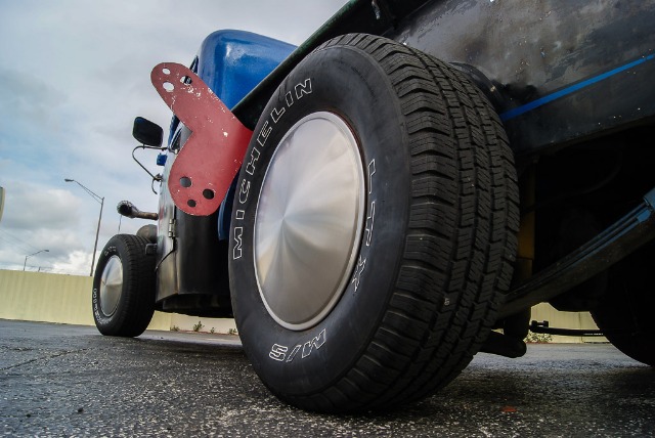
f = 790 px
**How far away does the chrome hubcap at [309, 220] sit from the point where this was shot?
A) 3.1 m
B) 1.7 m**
B

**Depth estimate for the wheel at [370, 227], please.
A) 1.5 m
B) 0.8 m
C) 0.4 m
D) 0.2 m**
A

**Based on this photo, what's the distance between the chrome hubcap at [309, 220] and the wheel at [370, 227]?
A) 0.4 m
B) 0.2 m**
B

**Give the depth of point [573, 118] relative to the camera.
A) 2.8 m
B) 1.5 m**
B

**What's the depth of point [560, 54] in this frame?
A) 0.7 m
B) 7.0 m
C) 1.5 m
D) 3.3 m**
C

